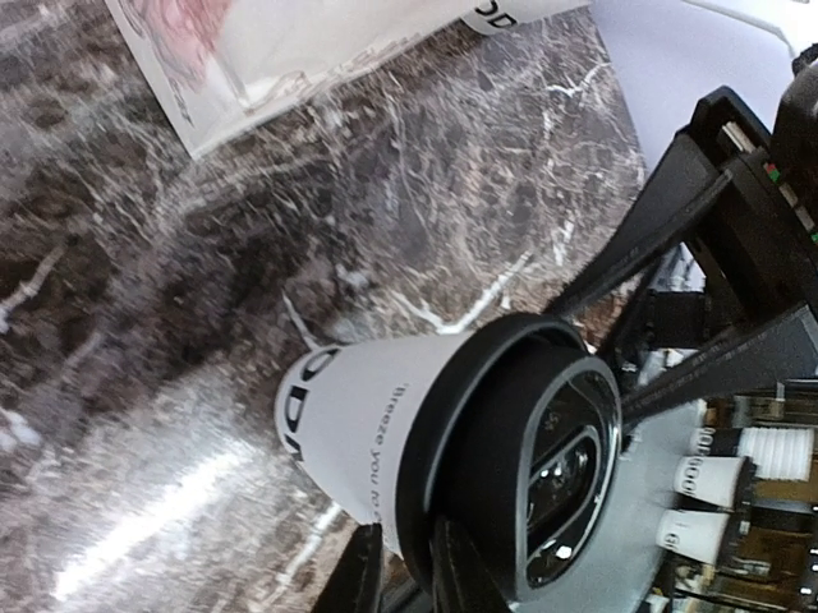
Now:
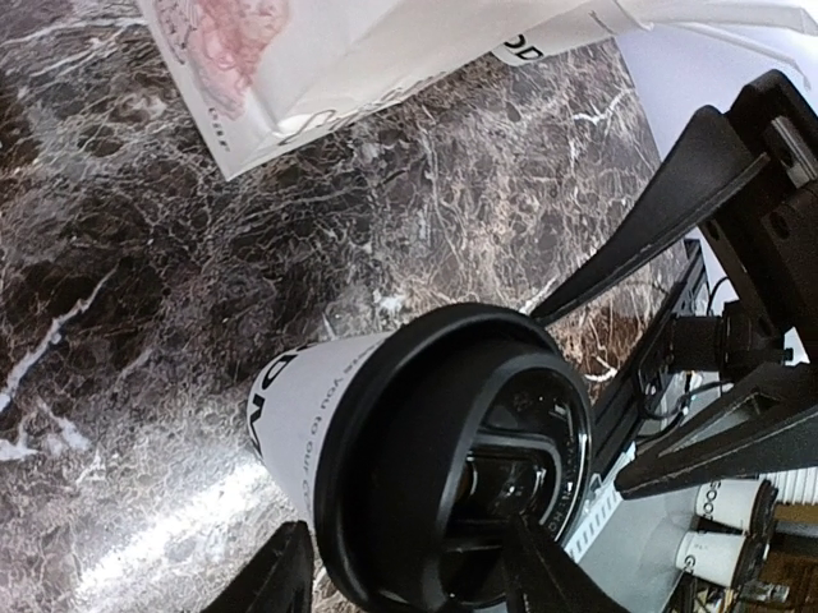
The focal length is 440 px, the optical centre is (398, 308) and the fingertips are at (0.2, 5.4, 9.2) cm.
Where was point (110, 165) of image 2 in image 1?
[56, 139]
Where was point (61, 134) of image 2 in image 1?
[6, 109]
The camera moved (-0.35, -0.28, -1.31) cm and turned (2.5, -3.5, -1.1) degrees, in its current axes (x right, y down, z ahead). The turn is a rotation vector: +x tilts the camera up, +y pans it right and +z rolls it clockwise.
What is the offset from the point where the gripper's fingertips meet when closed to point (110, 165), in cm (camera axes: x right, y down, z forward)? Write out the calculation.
In image 1: (56, 139)
Lens distortion: too large to triangulate
Estimated depth ~ 14.7 cm
Right of the camera ~ -11.8 cm
Down from the camera ~ -5.9 cm
Offset = (right, down, depth) - fingertips = (-11.8, -5.9, 14.7) - (0.2, 5.4, 9.2) = (-12.0, -11.3, 5.5) cm
Between the fingers? no
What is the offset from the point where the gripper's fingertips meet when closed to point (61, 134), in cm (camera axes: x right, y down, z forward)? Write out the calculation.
In image 1: (6, 109)
Lens distortion: too large to triangulate
Estimated depth ~ 13.3 cm
Right of the camera ~ -13.8 cm
Down from the camera ~ -7.1 cm
Offset = (right, down, depth) - fingertips = (-13.8, -7.1, 13.3) - (0.2, 5.4, 9.2) = (-14.0, -12.5, 4.1) cm
Between the fingers? no
